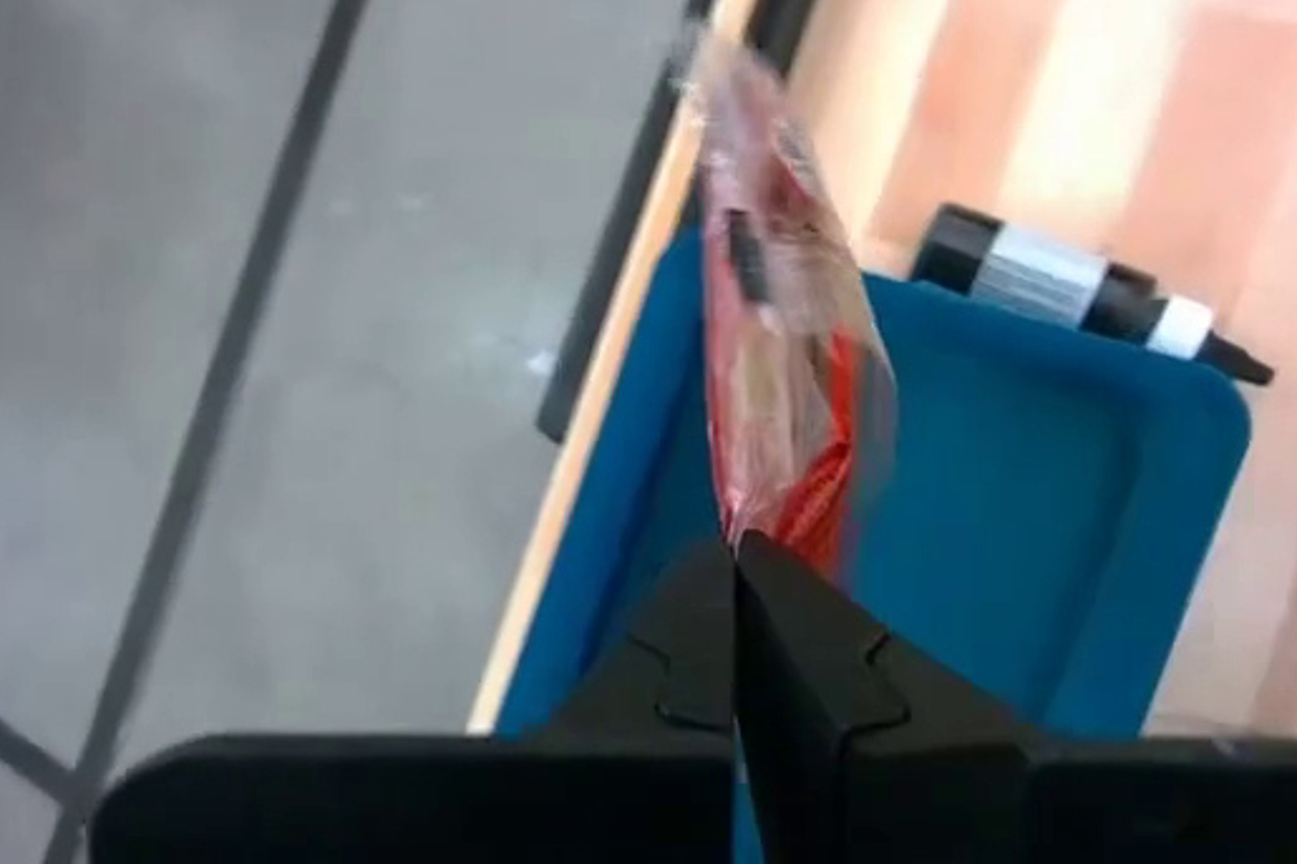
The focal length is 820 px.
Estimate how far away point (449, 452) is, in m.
1.348
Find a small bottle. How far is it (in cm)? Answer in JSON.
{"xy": [988, 258], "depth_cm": 28.5}
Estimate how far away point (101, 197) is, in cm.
168.0
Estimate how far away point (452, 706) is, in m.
1.304
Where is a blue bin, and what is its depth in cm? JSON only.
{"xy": [1071, 437], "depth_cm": 29.9}
